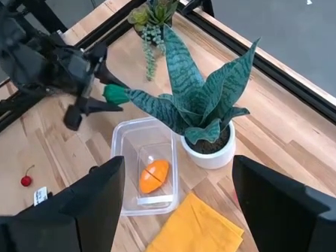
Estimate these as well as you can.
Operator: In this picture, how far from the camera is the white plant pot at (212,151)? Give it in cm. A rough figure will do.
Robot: 42 centimeters
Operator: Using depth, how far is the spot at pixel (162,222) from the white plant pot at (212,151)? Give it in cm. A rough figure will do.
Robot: 17 centimeters
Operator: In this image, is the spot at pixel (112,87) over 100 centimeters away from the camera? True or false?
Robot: false
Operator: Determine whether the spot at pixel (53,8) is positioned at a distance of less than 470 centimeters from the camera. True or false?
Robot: true
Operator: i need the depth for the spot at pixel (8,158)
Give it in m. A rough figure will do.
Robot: 0.62 meters
